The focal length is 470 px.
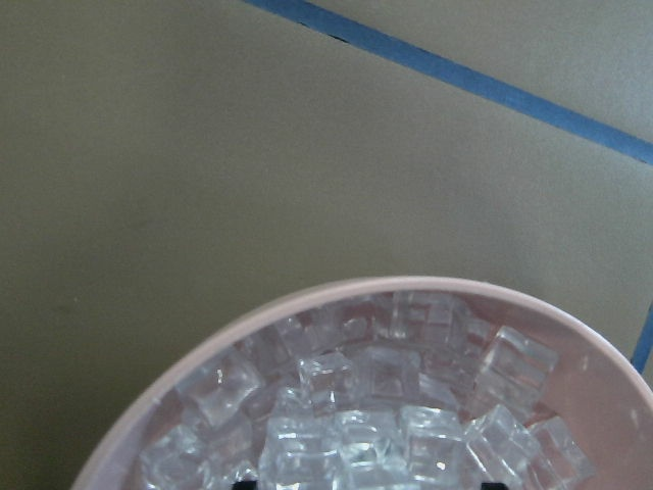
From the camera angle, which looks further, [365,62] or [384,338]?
[365,62]

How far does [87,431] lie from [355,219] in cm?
15.6

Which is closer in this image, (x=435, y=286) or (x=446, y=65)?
(x=435, y=286)

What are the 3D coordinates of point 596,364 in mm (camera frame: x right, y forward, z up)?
(88, 154, -40)

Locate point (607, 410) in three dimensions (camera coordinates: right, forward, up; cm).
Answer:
(10.0, 16.9, -6.0)

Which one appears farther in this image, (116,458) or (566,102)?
(566,102)

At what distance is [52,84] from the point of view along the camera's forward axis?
19.4 centimetres

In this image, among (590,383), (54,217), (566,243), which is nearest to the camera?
(590,383)

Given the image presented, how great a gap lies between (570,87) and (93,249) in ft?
0.78

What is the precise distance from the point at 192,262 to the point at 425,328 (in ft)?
0.35

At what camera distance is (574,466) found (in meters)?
0.19

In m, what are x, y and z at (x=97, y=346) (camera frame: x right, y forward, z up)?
(-0.103, 0.210, -0.046)

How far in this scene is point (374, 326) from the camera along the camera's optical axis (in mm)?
182

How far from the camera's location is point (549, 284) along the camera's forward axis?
24.6 centimetres

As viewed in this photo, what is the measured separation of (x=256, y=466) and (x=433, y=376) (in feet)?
0.25

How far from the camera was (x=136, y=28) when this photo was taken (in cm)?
19.7

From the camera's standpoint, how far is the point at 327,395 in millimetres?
179

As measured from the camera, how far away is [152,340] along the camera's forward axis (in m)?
0.21

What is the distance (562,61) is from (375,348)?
17.0 cm

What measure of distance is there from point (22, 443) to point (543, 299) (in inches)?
10.17

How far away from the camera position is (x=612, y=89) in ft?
0.78

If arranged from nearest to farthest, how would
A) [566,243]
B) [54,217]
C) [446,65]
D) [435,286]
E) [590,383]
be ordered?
1. [435,286]
2. [590,383]
3. [54,217]
4. [446,65]
5. [566,243]

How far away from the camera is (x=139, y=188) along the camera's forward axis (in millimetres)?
205
